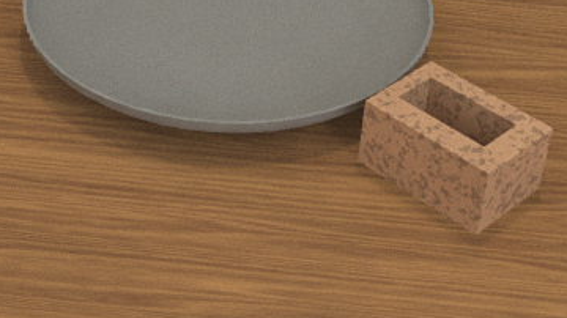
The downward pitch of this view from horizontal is 39 deg.
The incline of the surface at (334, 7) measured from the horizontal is 0 deg.
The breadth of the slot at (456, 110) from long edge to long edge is 3 centimeters.
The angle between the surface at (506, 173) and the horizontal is 90 deg.
